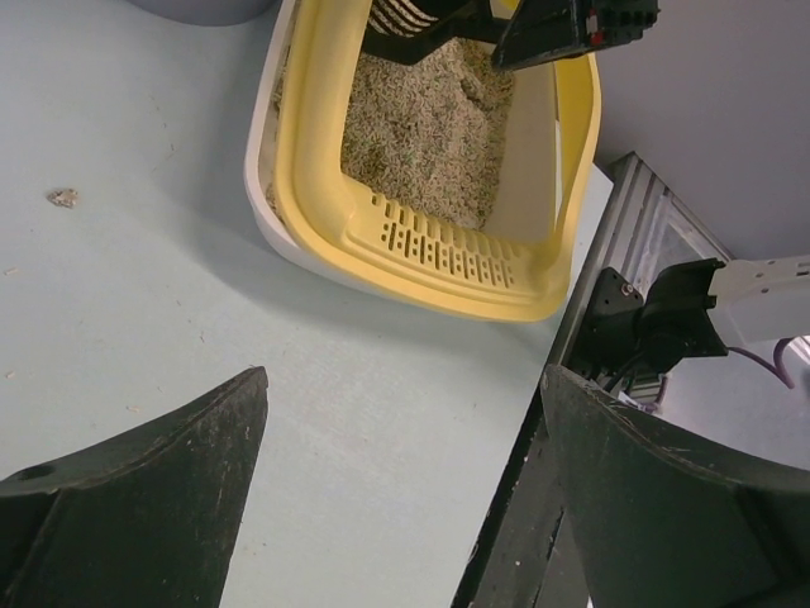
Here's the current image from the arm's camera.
Answer false or true: the small crumb at (x=63, y=196) is to the right of the beige litter at (x=425, y=123).
false
A crop window is centered on the small crumb at (x=63, y=196). To re-center it on the beige litter at (x=425, y=123), which way should it slide, right or left?
right
